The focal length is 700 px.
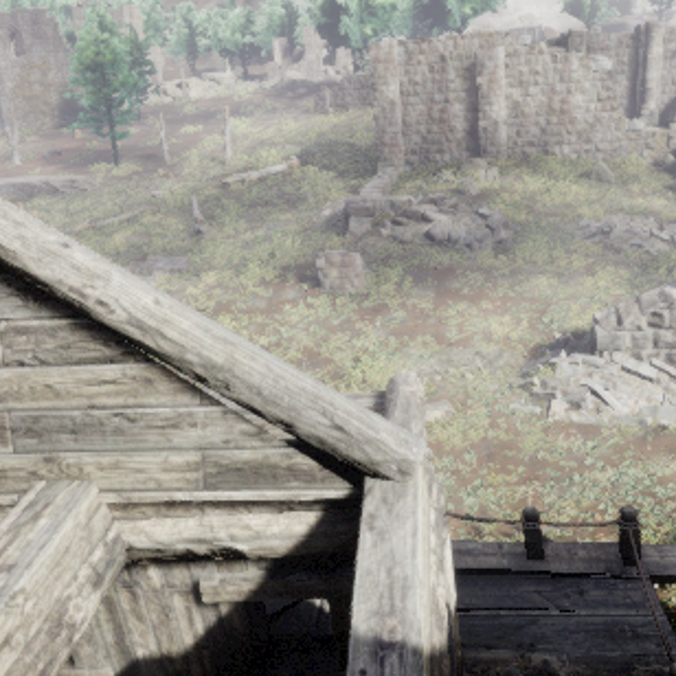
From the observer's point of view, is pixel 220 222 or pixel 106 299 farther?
pixel 220 222

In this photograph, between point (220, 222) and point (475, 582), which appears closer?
point (475, 582)

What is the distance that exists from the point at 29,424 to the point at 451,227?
1947 centimetres

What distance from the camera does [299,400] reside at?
4985 mm

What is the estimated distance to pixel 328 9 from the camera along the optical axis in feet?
196

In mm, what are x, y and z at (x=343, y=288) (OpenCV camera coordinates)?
(187, -1578, 21013)

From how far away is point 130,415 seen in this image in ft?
17.5

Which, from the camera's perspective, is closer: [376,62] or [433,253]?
[433,253]

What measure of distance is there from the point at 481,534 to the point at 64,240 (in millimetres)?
9197

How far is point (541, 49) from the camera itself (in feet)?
103

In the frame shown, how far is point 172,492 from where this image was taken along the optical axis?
18.1 ft

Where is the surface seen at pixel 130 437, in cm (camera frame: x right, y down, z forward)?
(-154, 71, 540)

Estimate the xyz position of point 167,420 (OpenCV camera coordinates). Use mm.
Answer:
(-1247, 577, 5303)

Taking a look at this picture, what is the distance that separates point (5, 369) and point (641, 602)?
7.11 meters

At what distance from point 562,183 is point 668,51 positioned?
56.9 feet

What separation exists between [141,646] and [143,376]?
2.79m

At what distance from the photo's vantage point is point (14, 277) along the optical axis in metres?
5.04

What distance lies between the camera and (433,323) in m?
19.3

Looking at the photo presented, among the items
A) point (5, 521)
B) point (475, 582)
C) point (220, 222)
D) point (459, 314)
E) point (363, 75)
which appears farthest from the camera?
point (363, 75)

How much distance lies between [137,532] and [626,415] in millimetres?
11526

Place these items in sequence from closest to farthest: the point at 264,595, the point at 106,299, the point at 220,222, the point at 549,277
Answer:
the point at 106,299 → the point at 264,595 → the point at 549,277 → the point at 220,222

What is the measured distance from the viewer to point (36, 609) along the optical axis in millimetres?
4740

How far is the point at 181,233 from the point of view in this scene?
1210 inches
